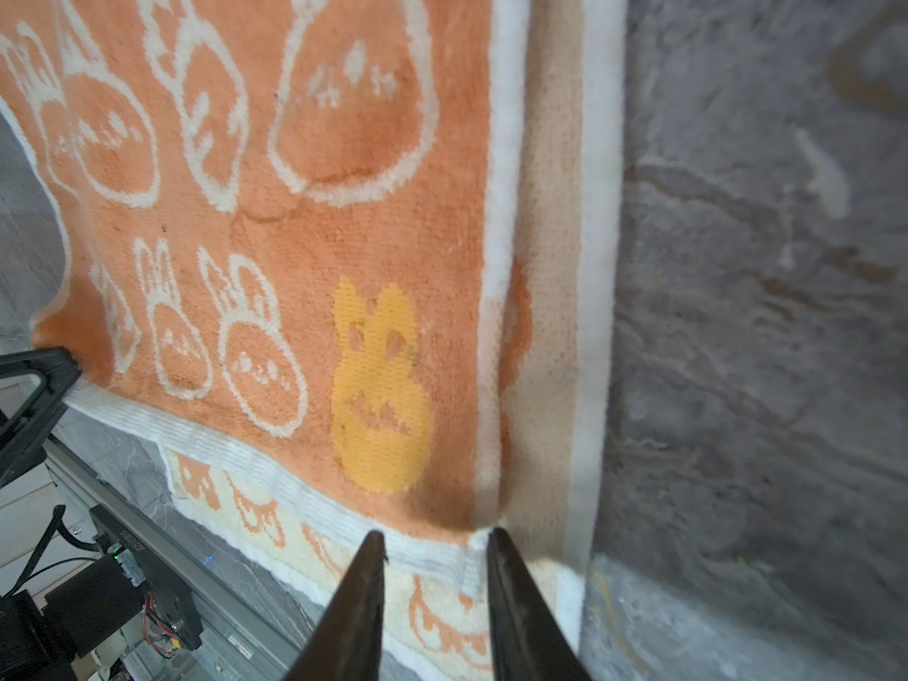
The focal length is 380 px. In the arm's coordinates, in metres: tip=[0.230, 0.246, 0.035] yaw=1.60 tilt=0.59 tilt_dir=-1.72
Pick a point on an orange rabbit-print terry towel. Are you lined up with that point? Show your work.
Orange rabbit-print terry towel: pixel (331, 180)
Where the gripper would land: (457, 516)
Offset right in the image: about -0.033 m
Offset up in the image: about 0.080 m
Image right, in the arm's axes = (cos(yaw), sin(yaw)) = (cos(1.60), sin(1.60)) = (-0.029, 1.000)
Image up, in the arm's axes = (-sin(yaw), cos(yaw)) = (-1.000, -0.029)
Move = offset right * image right + offset up * image up = -0.033 * (-0.029, 1.000) + 0.080 * (-1.000, -0.029) = (-0.079, -0.035) m
Goal = tip + move = (0.230, 0.246) + (-0.079, -0.035) = (0.151, 0.211) m
Distance to move = sqrt((-0.079)^2 + (-0.035)^2) = 0.086 m
Lined up (within 0.02 m)? 0.086 >= 0.02, so no
